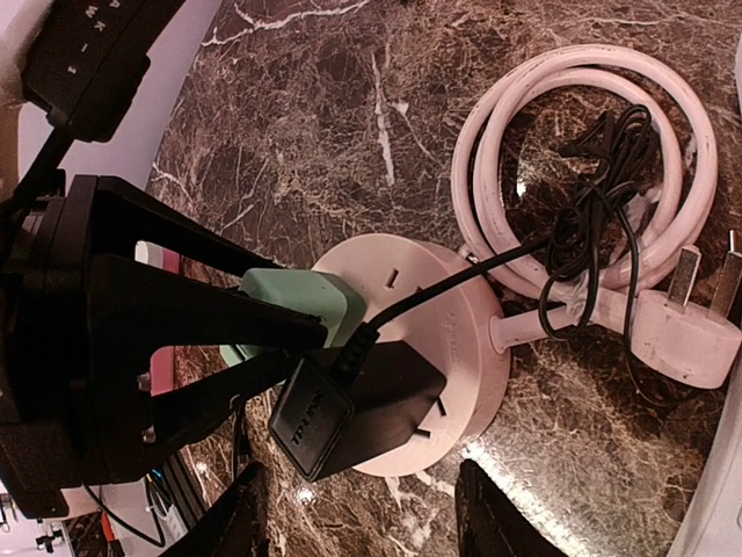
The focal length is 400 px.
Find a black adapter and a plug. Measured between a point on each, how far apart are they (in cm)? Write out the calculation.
Black adapter: pixel (331, 426), depth ≈ 10.2 cm
Plug: pixel (686, 341), depth ≈ 8.1 cm
Difference across the image ≈ 9.9 cm
Depth difference = 10.2 - 8.1 = 2.1 cm
Straight-line distance = sqrt(difference across the image^2 + depth difference^2) = sqrt(9.9^2 + 2.1^2) = 10.1 cm
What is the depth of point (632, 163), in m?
0.107
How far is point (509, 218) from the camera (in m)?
0.150
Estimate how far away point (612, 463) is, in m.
0.114
